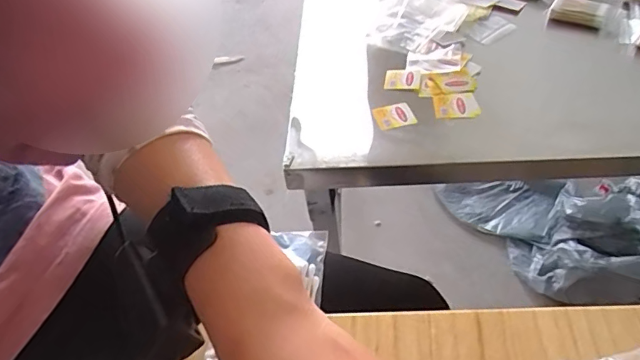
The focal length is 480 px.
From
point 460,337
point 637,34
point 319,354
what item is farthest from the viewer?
point 637,34

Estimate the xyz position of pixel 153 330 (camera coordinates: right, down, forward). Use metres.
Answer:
(-0.133, 0.121, 0.404)

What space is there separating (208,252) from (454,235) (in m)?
0.81

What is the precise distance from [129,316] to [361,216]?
2.132 feet

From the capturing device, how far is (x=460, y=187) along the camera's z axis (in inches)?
40.72

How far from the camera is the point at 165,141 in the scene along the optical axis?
0.27 meters

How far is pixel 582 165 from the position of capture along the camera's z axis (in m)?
0.48

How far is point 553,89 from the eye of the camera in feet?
1.98

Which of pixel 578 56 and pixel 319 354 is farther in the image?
pixel 578 56

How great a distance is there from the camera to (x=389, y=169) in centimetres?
49.4

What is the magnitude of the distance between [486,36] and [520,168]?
0.24m

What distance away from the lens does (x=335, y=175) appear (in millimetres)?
504

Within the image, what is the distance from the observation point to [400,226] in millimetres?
998

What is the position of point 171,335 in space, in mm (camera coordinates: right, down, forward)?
(-119, 125, 403)

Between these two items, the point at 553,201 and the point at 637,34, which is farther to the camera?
the point at 553,201

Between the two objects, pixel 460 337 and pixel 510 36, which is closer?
pixel 460 337

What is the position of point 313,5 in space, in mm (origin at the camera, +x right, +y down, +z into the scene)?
(-10, -303, 819)

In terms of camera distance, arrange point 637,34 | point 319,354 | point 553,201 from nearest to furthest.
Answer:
point 319,354, point 637,34, point 553,201

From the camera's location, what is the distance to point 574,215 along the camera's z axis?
887 mm

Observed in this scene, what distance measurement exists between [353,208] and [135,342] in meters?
0.65

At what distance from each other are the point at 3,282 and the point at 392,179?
338 mm

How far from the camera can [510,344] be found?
0.966 feet

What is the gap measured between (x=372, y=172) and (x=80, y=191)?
0.875ft
